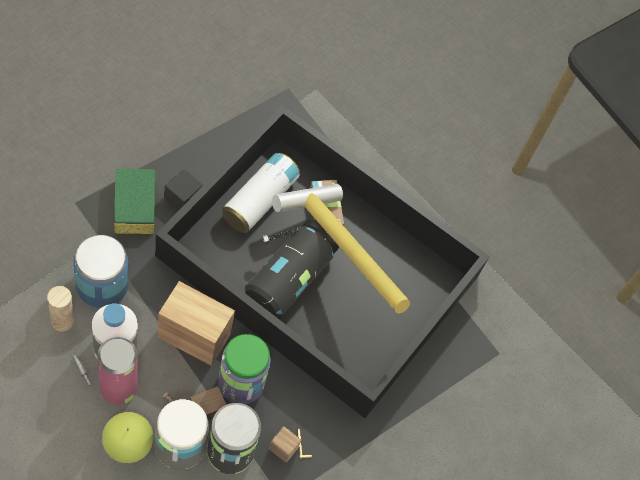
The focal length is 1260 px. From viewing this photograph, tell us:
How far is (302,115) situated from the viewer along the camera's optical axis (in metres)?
2.060

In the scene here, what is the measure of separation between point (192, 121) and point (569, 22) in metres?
0.989

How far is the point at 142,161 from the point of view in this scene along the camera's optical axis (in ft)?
9.243

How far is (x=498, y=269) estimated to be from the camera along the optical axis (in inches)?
110.76

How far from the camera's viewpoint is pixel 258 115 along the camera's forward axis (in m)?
2.049

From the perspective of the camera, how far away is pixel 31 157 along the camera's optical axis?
278.5 cm

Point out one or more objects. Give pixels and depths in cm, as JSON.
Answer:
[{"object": "block", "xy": [181, 189], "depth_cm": 192.4}, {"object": "jar", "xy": [101, 271], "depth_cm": 178.4}]

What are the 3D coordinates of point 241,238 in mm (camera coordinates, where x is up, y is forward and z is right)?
(2, 1943, -121)

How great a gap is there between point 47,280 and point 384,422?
0.539 meters

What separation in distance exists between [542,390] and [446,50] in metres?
1.351

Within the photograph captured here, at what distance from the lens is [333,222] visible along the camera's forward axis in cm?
186.2

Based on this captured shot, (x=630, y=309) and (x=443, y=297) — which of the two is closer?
(x=443, y=297)

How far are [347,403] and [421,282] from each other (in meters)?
0.234

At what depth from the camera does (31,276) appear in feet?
8.727

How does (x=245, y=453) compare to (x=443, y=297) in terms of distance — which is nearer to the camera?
(x=245, y=453)

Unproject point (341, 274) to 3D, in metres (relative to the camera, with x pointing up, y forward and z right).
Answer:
(-0.053, 1.938, 0.033)

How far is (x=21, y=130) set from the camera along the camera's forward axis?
281.2 cm

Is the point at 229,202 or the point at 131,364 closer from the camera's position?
the point at 131,364
